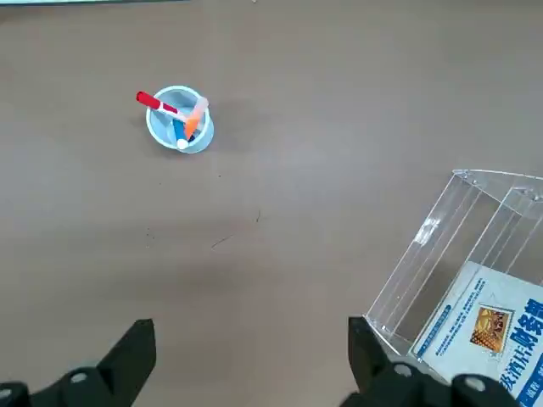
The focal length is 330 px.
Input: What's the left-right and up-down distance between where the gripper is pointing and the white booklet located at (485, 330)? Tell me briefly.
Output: Needs 29.4 cm right and 14.6 cm down to point at the white booklet located at (485, 330).
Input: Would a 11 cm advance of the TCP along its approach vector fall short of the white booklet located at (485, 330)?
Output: yes
